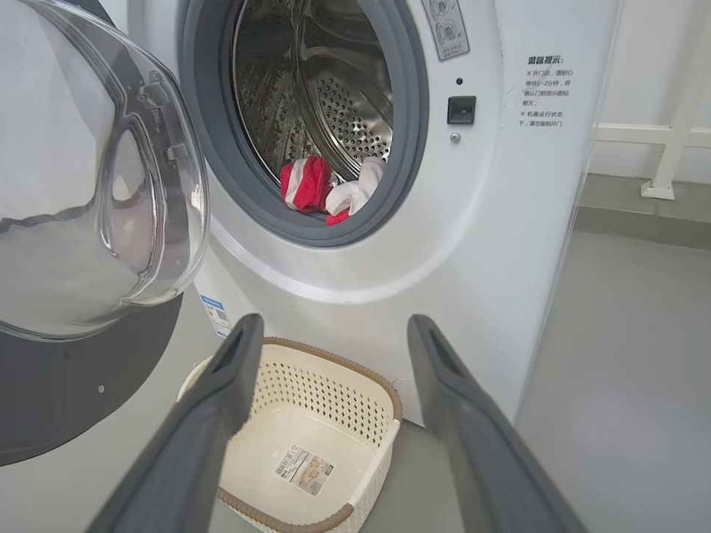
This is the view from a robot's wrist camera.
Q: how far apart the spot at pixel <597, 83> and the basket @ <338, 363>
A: 40.6 cm.
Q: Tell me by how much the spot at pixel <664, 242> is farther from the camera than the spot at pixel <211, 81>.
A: 47.6 cm.
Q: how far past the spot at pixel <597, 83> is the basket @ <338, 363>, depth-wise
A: 26.5 cm.
